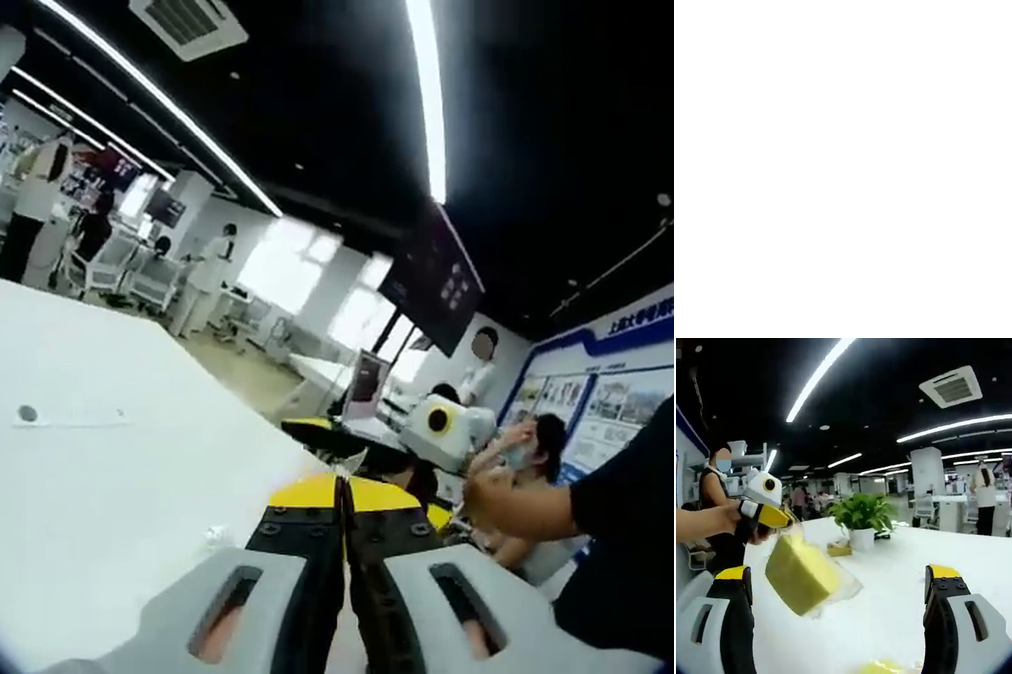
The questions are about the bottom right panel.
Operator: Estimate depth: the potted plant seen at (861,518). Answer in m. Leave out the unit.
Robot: 0.74
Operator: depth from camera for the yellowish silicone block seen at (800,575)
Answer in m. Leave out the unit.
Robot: 0.13
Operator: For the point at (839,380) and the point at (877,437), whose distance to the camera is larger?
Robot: point at (877,437)
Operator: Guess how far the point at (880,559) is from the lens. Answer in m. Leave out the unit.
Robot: 0.65
